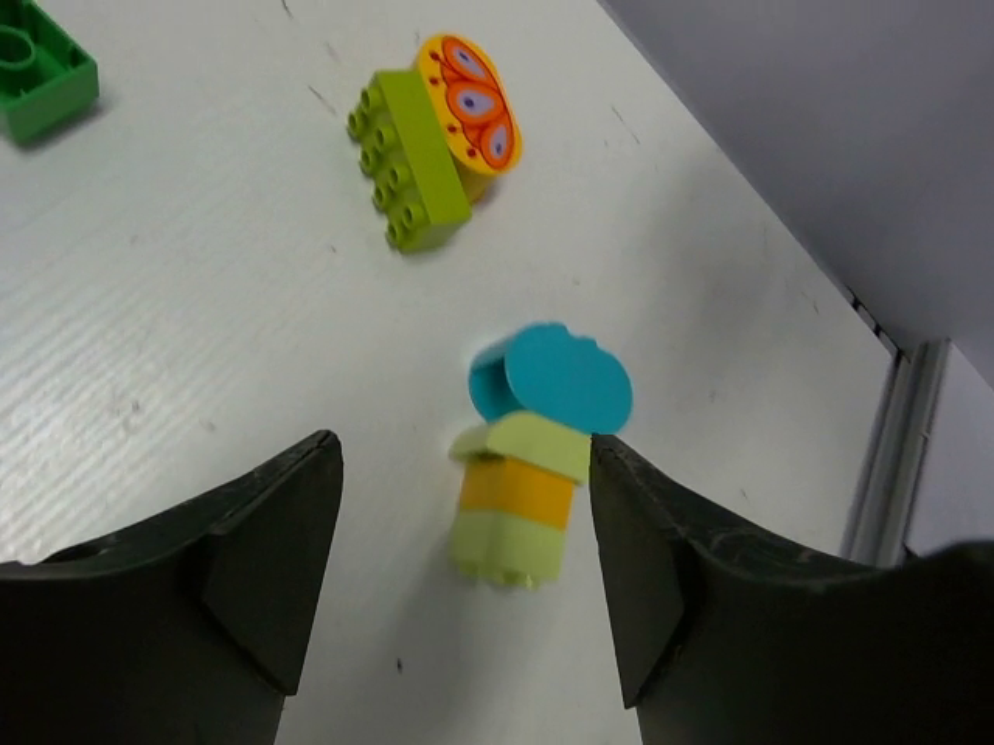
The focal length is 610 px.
### From the camera's view, which way should the lime green lego at column 406, row 159 be slid if it is meant to get closer to the green one-stud brick at column 50, row 84 sideways: left or right?
left

### If the lime green lego at column 406, row 159 were pushed sideways until it fit snugly against the green one-stud brick at column 50, row 84, which way would it travel in the photo, right or left?
left

